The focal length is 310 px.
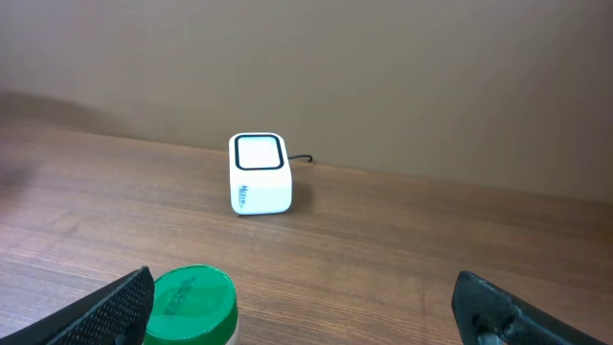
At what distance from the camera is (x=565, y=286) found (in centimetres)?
36.3

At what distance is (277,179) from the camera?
44.9 centimetres

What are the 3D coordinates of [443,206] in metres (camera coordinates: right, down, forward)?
(0.233, 0.058, 0.515)

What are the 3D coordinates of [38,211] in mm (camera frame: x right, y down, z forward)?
(-376, 57, 437)

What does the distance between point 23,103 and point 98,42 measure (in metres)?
0.289

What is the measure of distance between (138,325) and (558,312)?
0.413 metres

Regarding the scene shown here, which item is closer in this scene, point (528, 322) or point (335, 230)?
point (528, 322)

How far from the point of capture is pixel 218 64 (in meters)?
0.604

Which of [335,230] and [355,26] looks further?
[355,26]

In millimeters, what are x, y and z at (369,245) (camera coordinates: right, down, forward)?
(87, 98, 412)

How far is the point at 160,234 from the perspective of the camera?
16.03 inches

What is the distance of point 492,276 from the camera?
14.58 inches

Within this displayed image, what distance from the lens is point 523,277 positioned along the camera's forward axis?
1.220 ft

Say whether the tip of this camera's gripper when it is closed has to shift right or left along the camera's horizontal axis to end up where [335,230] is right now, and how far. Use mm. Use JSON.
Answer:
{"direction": "right", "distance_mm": 45}

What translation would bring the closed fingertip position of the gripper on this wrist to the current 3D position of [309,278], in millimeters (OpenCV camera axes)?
(7, 86, 257)

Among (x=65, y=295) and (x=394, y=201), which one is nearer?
(x=65, y=295)

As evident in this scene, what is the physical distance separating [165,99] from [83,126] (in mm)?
246

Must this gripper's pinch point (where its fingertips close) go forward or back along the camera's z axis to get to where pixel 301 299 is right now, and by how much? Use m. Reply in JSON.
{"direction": "forward", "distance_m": 0.229}

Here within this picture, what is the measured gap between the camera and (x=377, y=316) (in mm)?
310

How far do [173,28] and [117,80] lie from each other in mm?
185

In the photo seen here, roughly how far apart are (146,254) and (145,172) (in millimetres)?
240

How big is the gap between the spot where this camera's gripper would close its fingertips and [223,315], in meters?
0.136

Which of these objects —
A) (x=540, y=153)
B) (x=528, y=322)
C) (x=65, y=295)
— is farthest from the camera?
(x=540, y=153)

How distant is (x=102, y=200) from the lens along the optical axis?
47.1 centimetres

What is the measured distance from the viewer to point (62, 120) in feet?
2.422

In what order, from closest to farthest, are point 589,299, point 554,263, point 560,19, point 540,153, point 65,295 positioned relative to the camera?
point 65,295 < point 589,299 < point 554,263 < point 560,19 < point 540,153

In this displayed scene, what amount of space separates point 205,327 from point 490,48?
561 mm
